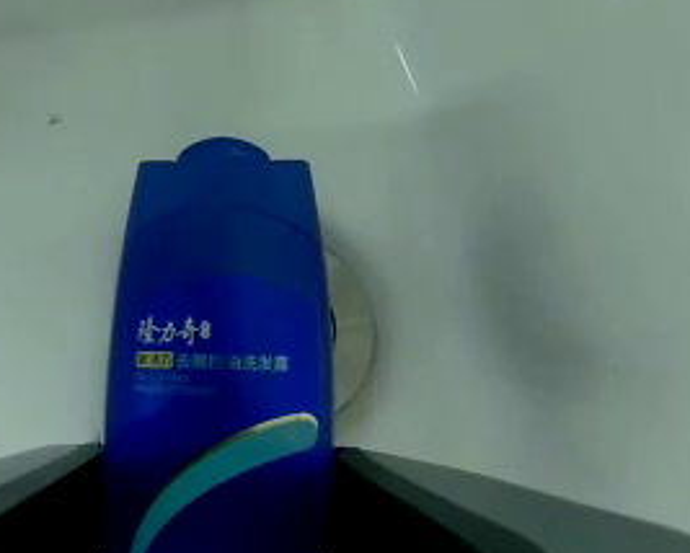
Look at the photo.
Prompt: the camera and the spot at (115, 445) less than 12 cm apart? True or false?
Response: True

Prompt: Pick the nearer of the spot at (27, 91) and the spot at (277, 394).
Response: The spot at (277, 394)

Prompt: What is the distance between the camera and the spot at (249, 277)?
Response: 7.8 cm

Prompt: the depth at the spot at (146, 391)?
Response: 6.8 cm

